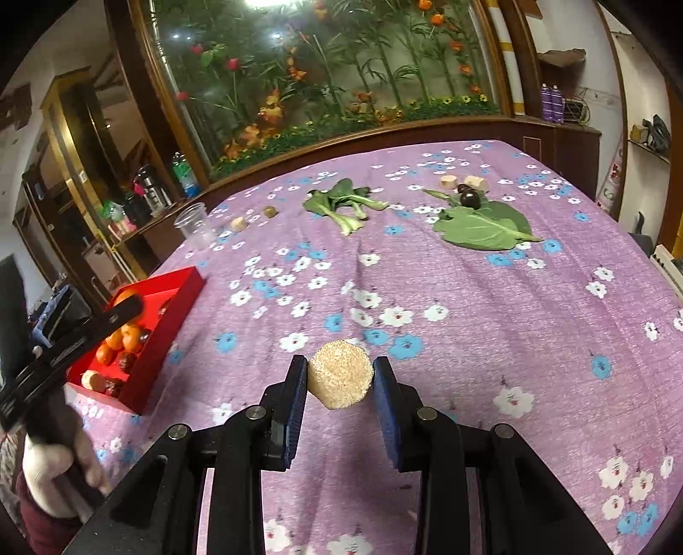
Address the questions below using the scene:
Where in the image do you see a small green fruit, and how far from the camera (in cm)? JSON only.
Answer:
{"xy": [269, 211], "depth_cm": 48.7}

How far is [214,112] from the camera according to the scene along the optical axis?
3.677 ft

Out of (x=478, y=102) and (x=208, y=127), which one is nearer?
(x=478, y=102)

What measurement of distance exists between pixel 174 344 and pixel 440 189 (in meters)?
0.457

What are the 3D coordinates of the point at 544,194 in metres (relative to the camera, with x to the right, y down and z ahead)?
(0.317, -0.153, 0.288)

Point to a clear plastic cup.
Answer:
(194,222)

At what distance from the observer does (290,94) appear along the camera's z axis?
1050 mm

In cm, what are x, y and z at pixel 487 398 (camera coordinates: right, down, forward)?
(9.9, 6.9, 14.2)

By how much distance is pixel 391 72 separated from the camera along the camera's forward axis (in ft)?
3.141

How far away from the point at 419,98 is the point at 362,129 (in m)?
0.362

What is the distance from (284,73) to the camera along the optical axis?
0.963m

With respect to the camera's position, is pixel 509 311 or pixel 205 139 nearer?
pixel 509 311

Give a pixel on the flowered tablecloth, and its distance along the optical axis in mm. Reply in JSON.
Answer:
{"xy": [427, 290], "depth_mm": 232}

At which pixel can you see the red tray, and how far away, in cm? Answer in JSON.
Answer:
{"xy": [170, 316], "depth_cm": 29.7}

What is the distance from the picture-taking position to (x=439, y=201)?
355 mm

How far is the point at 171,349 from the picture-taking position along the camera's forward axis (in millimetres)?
281

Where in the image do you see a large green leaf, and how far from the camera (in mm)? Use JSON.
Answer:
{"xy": [482, 226], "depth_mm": 259}

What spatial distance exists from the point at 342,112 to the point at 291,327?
1325mm

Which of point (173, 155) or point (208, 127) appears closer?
point (208, 127)

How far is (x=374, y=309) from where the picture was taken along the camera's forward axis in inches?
9.26

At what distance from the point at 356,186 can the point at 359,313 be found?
0.344 m

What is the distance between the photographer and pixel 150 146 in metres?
1.155

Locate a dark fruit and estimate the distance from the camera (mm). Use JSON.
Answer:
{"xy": [469, 197], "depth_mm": 299}
